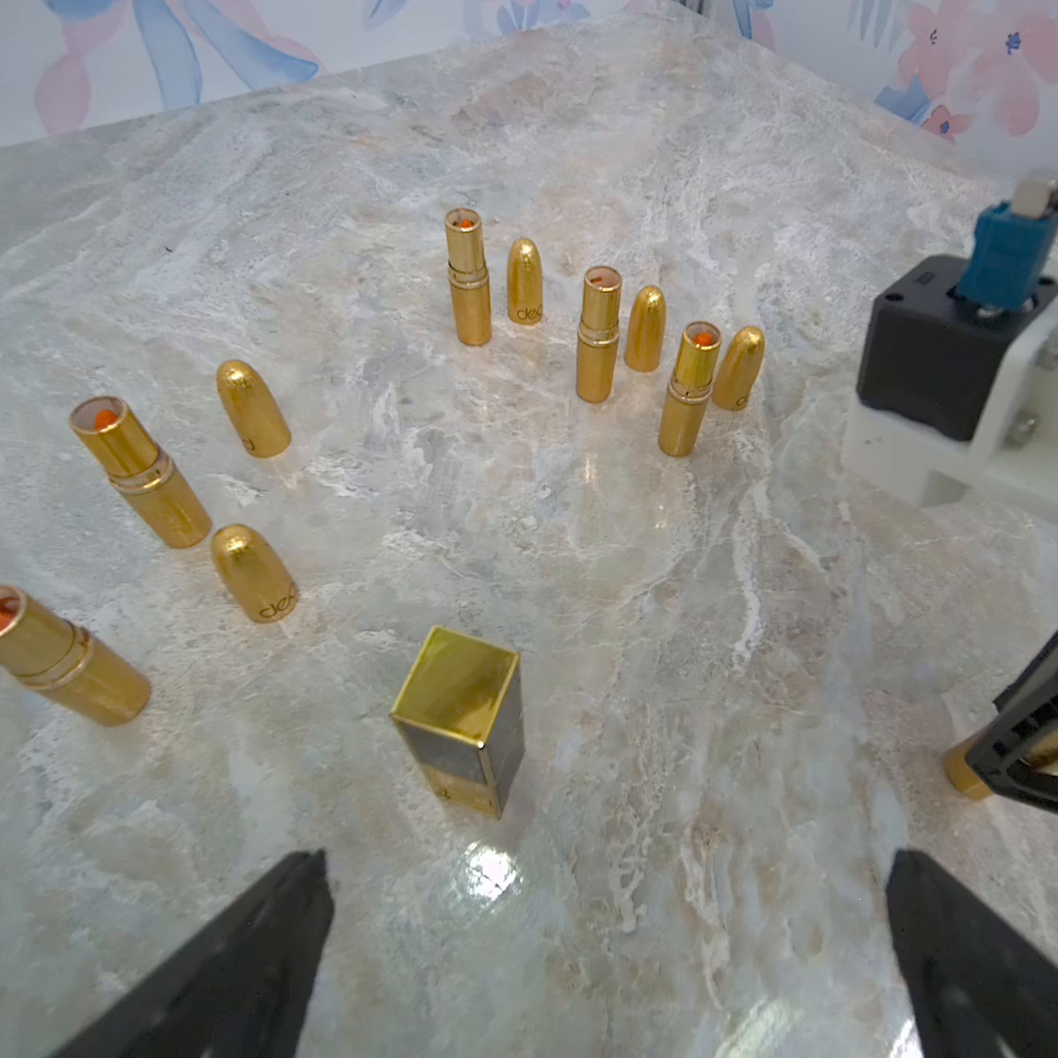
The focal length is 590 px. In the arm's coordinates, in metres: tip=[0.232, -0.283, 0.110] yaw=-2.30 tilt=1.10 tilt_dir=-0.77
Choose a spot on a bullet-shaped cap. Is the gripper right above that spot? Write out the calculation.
Bullet-shaped cap: pixel (254, 575)
Where the gripper would land: (582, 931)
Gap right in the image ≈ -0.117 m
Gap up in the image ≈ 0.094 m
Image right, in the arm's axes = (cos(yaw), sin(yaw)) = (cos(-2.30), sin(-2.30)) = (-0.666, -0.746)
Image up, in the arm's axes = (-sin(yaw), cos(yaw)) = (0.746, -0.666)
Move = gap right * image right + gap up * image up = -0.117 * (-0.666, -0.746) + 0.094 * (0.746, -0.666) = (0.148, 0.025) m
New position = tip + move = (0.232, -0.283) + (0.148, 0.025) = (0.380, -0.258) m
Distance to move = sqrt(0.148^2 + 0.025^2) = 0.150 m
Lined up (within 0.02 m)? 0.150 >= 0.02, so no
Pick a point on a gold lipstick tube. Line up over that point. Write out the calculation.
Gold lipstick tube: pixel (48, 651)
Where the gripper would land: (582, 931)
Gap right in the image ≈ -0.151 m
Gap up in the image ≈ 0.057 m
Image right, in the arm's axes = (cos(yaw), sin(yaw)) = (cos(-2.30), sin(-2.30)) = (-0.666, -0.746)
Image up, in the arm's axes = (-sin(yaw), cos(yaw)) = (0.746, -0.666)
Move = gap right * image right + gap up * image up = -0.151 * (-0.666, -0.746) + 0.057 * (0.746, -0.666) = (0.143, 0.075) m
New position = tip + move = (0.232, -0.283) + (0.143, 0.075) = (0.375, -0.208) m
Distance to move = sqrt(0.143^2 + 0.075^2) = 0.161 m
Lined up to begin with (within 0.02 m)? 0.161 >= 0.02, so no
